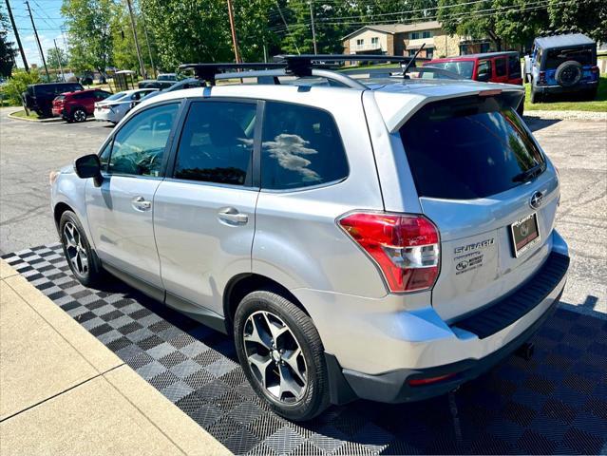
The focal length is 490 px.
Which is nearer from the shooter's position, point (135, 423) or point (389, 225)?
point (389, 225)

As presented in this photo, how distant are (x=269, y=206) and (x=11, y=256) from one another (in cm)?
470

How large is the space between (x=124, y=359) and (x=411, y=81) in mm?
2682

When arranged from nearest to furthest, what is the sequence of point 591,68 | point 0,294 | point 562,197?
point 0,294
point 562,197
point 591,68

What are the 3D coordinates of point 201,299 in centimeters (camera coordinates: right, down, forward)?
(-65, 46, 311)

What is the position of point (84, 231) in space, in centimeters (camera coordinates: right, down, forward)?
(-194, 3, 429)

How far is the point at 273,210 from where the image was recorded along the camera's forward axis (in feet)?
7.98

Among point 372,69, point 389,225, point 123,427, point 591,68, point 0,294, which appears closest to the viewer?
point 389,225

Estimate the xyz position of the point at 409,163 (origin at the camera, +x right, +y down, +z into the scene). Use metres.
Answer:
(0.47, -0.28, 2.14)

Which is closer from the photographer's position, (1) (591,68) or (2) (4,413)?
(2) (4,413)

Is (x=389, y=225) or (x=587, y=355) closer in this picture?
(x=389, y=225)

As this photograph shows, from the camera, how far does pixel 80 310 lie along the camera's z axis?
4.26 metres

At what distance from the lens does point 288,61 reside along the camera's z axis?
2631mm

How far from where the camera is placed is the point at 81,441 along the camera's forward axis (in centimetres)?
268

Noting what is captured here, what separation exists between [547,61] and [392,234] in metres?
16.7

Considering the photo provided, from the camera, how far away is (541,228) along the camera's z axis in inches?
104

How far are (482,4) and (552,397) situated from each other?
63.5 metres

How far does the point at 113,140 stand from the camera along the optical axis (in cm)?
394

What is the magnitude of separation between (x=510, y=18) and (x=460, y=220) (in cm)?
4990

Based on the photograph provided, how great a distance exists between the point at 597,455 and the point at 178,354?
8.58 ft

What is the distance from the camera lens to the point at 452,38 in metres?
74.2

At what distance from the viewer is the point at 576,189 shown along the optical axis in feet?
22.5

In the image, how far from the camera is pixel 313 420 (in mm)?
2764
